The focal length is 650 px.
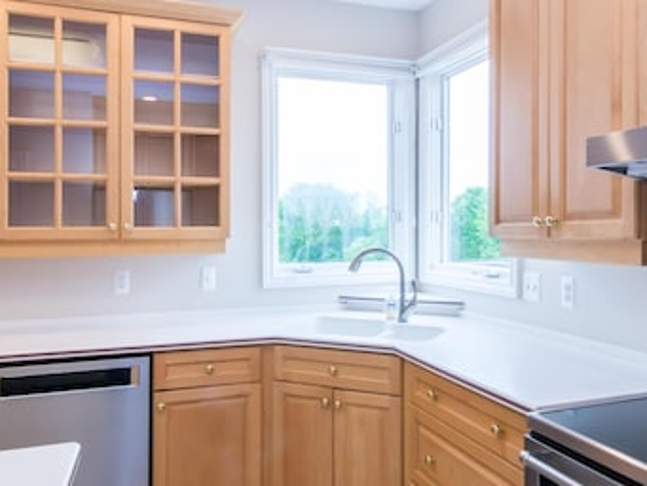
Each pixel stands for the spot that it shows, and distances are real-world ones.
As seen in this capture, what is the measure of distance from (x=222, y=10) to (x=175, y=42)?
0.26 m

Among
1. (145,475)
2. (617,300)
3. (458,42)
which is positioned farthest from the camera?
(458,42)

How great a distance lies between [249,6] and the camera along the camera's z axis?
3.45 metres

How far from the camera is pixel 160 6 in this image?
299 centimetres

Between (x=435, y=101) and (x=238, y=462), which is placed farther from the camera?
(x=435, y=101)

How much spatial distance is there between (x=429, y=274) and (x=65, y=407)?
6.16 ft

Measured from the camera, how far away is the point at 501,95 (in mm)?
2298

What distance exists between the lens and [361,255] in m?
3.03

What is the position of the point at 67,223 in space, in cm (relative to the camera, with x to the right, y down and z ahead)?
(-108, -8, 292)

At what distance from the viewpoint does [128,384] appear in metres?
2.65

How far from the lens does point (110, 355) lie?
8.64ft

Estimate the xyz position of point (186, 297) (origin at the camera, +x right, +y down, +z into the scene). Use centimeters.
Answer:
(-67, 27, 330)

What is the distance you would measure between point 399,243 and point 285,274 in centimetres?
66

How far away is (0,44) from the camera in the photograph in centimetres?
282

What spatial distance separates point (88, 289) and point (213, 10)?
1.40 meters

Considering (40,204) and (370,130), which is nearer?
(40,204)

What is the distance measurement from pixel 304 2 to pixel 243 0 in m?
0.32

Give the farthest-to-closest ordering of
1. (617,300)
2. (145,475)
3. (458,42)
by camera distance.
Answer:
1. (458,42)
2. (145,475)
3. (617,300)

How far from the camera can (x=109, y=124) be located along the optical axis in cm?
294

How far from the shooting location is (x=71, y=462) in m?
1.29

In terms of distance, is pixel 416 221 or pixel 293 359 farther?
pixel 416 221

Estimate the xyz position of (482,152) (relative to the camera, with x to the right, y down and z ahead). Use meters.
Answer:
(0.78, -0.44, 3.13)

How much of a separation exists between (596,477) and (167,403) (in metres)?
1.84
